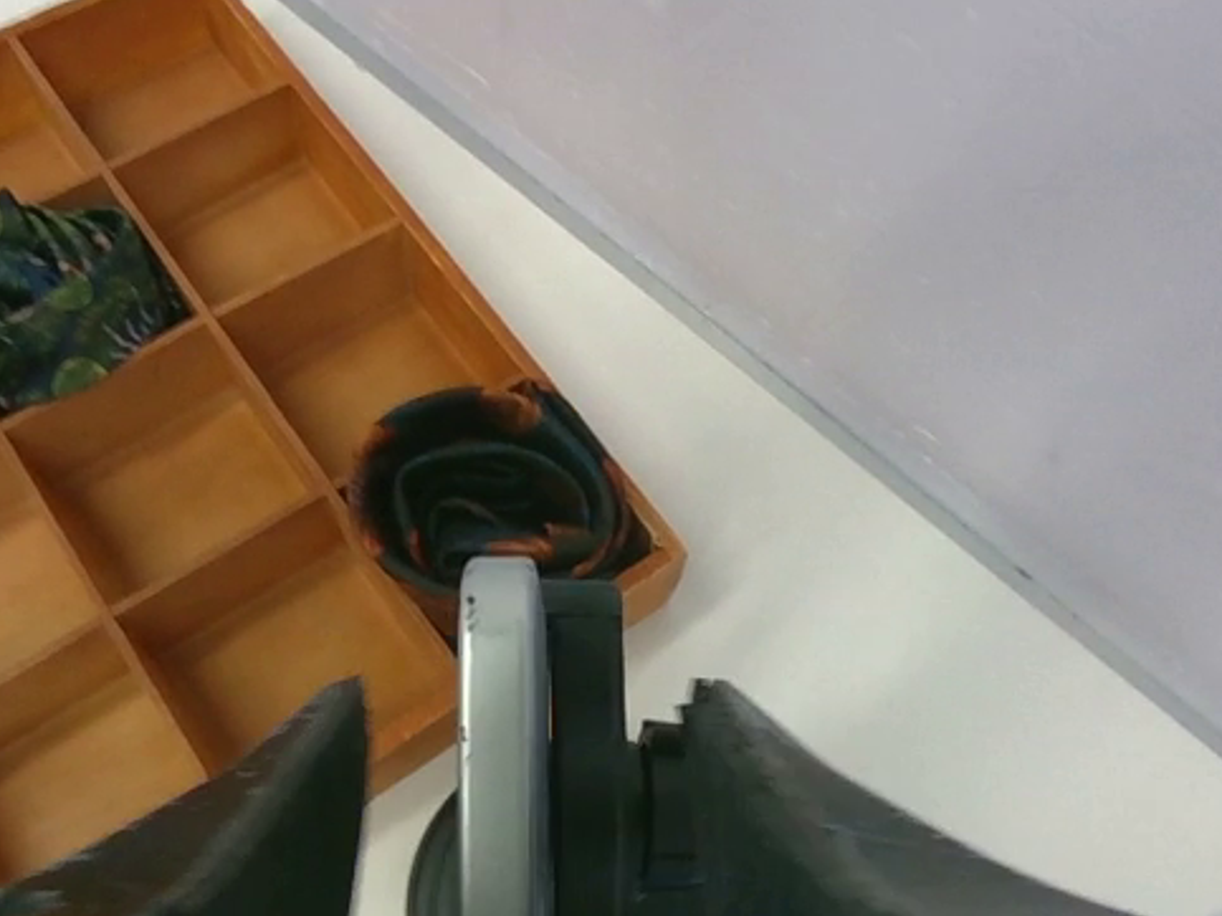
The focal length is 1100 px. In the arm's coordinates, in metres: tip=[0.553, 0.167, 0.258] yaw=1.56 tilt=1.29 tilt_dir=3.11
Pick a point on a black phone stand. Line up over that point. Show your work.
Black phone stand: at (590, 805)
Spot straight below the gripper: (485, 906)
Offset right in the picture ≈ 0.008 m
Offset up in the picture ≈ -0.014 m (as if seen from straight overhead; perspective puts the point's pixel above the landing spot)
Picture right, in the arm's axes = (cos(yaw), sin(yaw)) = (cos(1.56), sin(1.56)) = (0.011, 1.000)
Picture up, in the arm's axes = (-sin(yaw), cos(yaw)) = (-1.000, 0.011)
Move = offset right × picture right + offset up × picture up = 0.008 × (0.011, 1.000) + (-0.014) × (-1.000, 0.011) = (0.014, 0.008) m
Target = tip + move = (0.553, 0.167) + (0.014, 0.008) = (0.567, 0.175) m
Distance to move = √(0.014² + 0.008²) = 0.016 m
Already lined up (within 0.02 m)? 0.016 < 0.02, so yes
